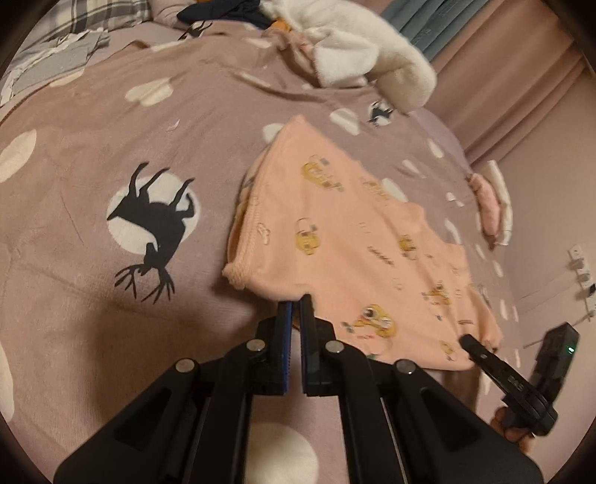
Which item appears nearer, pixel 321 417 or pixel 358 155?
pixel 321 417

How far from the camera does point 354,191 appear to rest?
0.231 meters

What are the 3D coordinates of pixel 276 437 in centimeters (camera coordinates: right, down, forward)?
(-1.3, 11.2, 9.6)

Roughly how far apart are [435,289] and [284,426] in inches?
8.21

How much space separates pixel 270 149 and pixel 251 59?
31.3 centimetres

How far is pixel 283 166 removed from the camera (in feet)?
0.606

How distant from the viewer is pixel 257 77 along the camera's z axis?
31.9 cm

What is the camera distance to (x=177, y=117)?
0.601 ft

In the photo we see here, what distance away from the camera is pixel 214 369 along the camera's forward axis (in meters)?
0.071

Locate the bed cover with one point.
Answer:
(112, 130)

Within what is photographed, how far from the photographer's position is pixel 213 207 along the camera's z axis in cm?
15.9

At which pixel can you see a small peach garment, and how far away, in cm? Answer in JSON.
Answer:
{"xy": [346, 238], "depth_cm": 19.4}

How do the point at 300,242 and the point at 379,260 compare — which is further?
the point at 379,260

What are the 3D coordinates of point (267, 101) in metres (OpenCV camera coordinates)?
(-0.047, -0.212, 0.291)

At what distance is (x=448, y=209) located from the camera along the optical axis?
0.463 meters

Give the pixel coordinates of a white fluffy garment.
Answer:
(358, 48)

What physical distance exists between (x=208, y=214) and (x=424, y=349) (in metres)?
0.217

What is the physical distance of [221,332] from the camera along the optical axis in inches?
4.68

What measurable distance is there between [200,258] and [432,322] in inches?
8.66

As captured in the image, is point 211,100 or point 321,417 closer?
point 321,417
